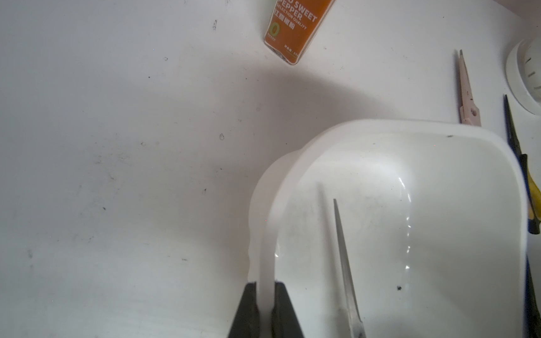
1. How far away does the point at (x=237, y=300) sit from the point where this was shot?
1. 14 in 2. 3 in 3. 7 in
3. 7 in
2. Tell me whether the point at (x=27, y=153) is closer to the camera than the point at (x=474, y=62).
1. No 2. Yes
2. Yes
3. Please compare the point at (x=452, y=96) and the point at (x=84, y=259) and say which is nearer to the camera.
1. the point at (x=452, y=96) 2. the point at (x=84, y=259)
2. the point at (x=84, y=259)
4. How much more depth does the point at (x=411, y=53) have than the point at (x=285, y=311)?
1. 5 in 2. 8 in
2. 8 in
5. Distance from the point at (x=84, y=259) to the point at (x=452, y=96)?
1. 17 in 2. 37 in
1. 17 in
